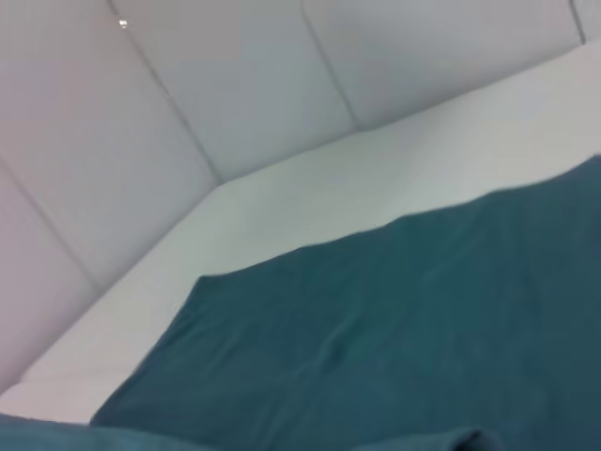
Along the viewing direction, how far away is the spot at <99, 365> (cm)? I'd estimate 75.5 centimetres.
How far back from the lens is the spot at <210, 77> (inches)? It's about 46.2 inches away.
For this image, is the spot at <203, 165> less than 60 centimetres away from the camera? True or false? false
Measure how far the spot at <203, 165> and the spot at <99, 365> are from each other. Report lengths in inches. About 25.2 inches, straight-line.
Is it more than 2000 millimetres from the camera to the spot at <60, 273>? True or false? false
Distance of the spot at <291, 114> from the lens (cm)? Looks like 113.6 centimetres.
